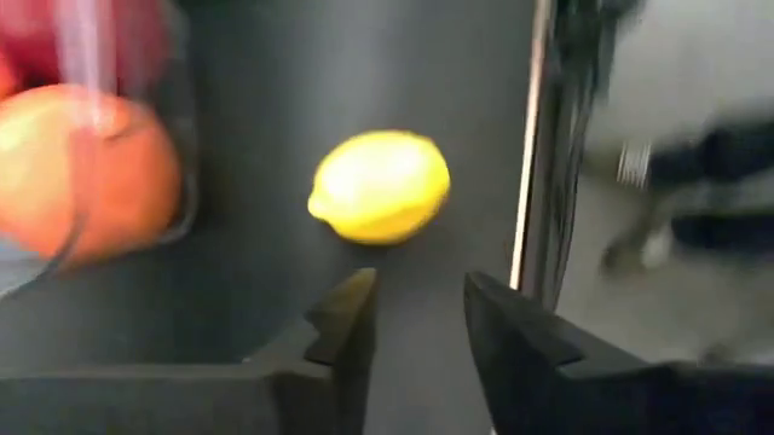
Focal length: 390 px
The lemon at (382, 181) is on the left or the right of the end effector?
Answer: left
Please estimate how far the lemon at (382, 181) lies ahead of the gripper tips along its pointing axis. Report lengths in cm.
Answer: 8.2
